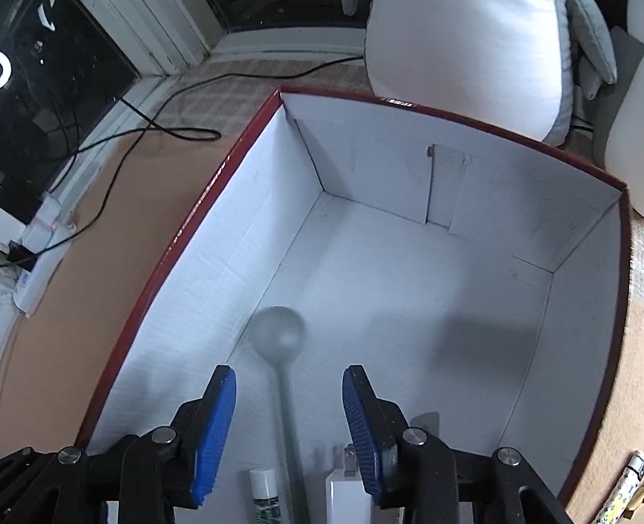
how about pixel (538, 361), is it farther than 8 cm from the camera yes
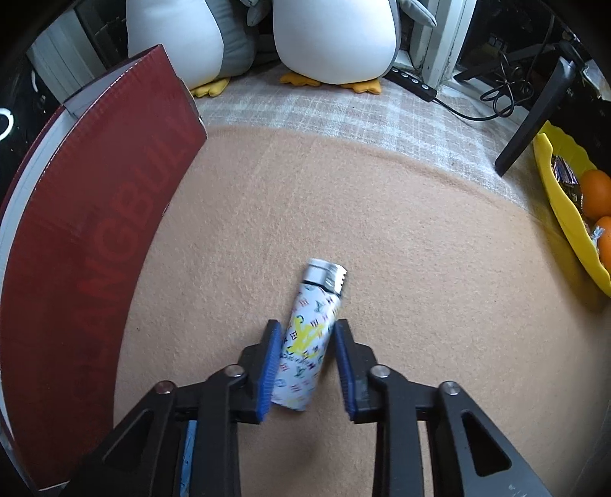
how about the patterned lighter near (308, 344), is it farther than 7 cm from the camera yes
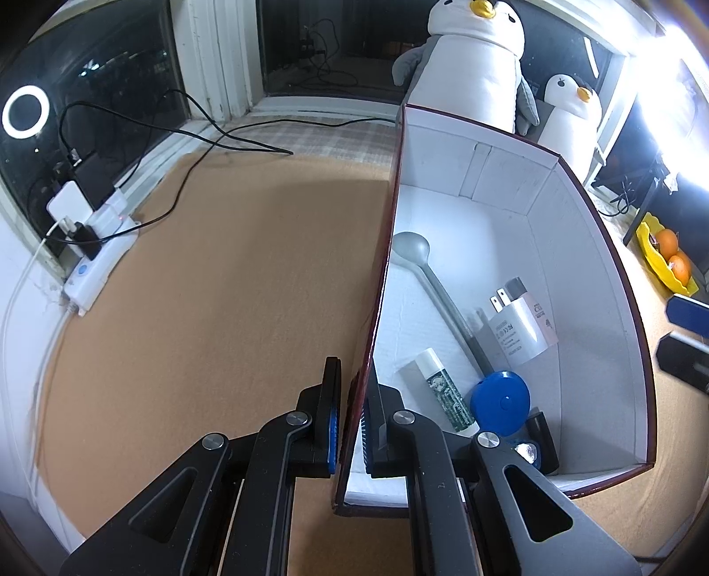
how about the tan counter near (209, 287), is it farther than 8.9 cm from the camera yes
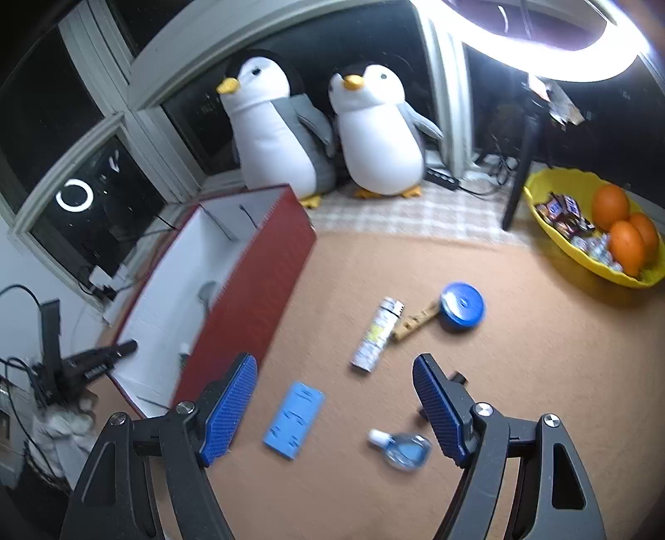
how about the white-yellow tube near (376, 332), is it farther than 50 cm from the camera no
